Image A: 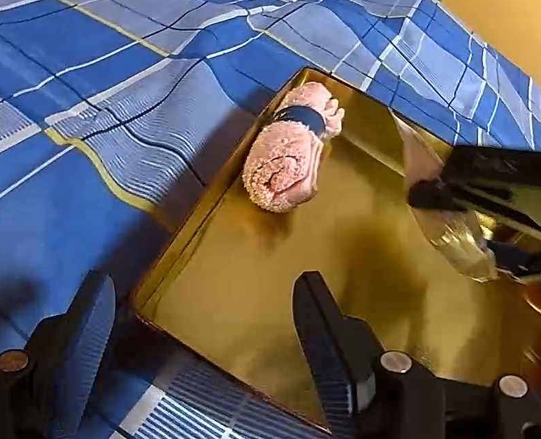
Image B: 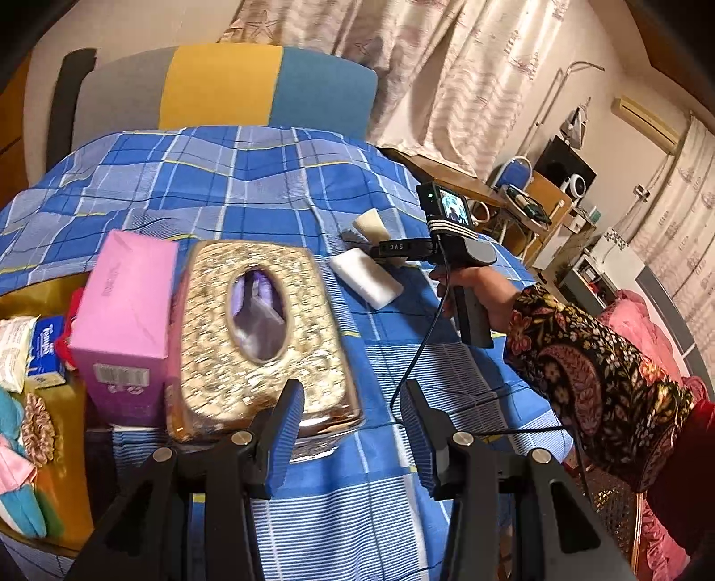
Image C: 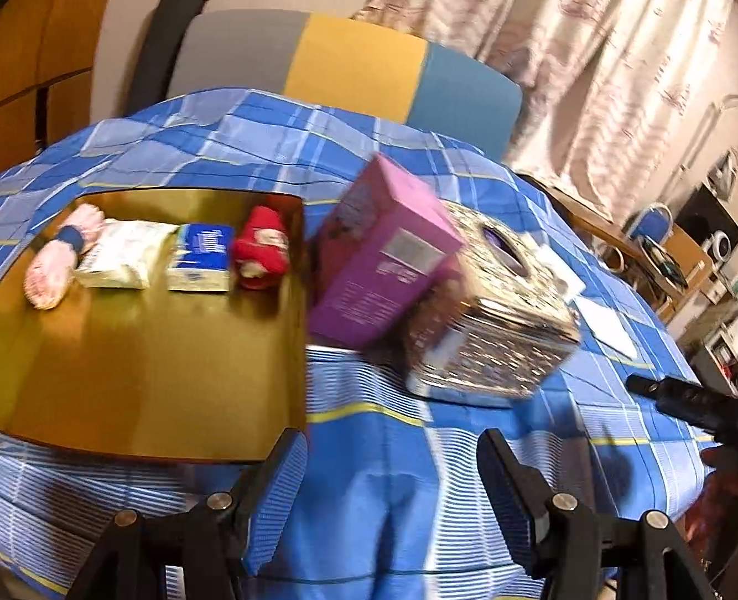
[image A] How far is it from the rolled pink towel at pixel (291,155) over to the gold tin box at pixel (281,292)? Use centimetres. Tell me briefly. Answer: Around 8.4 centimetres.
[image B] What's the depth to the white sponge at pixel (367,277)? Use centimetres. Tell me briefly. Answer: I'd estimate 37.2 centimetres.
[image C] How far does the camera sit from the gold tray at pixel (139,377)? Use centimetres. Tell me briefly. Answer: Estimated at 19.7 centimetres.
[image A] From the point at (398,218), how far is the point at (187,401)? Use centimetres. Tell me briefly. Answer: Just about 22.7 centimetres.
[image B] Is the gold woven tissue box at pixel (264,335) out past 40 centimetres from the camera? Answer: Nope
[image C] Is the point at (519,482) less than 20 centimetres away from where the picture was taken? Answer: Yep
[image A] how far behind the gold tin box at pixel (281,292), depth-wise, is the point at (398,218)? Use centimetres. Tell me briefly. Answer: The gap is 9.1 centimetres.
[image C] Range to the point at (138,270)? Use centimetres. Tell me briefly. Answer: 23.4 centimetres.
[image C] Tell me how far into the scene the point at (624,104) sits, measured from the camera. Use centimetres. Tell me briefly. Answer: It's about 100.1 centimetres away.
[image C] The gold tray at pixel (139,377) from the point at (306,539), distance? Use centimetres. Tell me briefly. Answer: About 15.7 centimetres.
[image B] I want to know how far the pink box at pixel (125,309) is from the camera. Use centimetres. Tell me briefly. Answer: Close to 11.4 centimetres.
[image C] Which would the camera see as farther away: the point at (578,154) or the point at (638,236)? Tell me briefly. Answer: The point at (638,236) is more distant.
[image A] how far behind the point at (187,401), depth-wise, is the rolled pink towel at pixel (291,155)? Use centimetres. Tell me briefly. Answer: The rolled pink towel at pixel (291,155) is 8.0 centimetres farther back.
